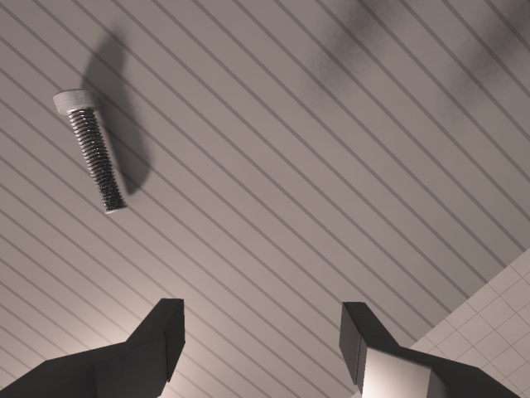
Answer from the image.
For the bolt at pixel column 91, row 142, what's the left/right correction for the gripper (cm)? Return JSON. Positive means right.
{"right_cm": -8.7}
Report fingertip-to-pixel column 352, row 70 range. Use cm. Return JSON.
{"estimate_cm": 12.8}
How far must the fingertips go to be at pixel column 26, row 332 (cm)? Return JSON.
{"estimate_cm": 17.6}
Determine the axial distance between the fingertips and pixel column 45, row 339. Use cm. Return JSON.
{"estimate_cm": 6.4}
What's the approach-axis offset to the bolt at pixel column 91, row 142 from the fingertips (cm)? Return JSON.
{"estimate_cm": 4.6}
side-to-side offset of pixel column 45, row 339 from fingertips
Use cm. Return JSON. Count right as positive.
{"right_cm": -14.3}
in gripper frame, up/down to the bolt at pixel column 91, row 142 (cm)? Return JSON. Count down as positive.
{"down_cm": -7.0}
